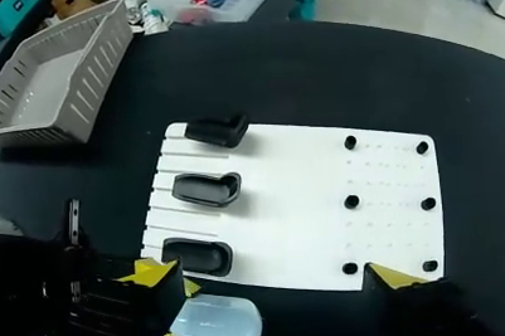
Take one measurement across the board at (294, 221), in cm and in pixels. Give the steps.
True size ≈ 16.0 cm
Opposite edges: (291, 289), (299, 126)
Size in the image = √((299 − 291)² + (289 − 126)²) = 163 px
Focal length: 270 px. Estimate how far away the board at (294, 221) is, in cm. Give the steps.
Distance = focal length × true size / size in the image = 270 × 16.0 / 163 = 26.5 cm
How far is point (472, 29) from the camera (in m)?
1.385
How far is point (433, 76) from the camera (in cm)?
29.9
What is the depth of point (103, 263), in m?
0.137
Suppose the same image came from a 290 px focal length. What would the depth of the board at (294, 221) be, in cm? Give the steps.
Distance = focal length × true size / size in the image = 290 × 16.0 / 163 = 28.5 cm
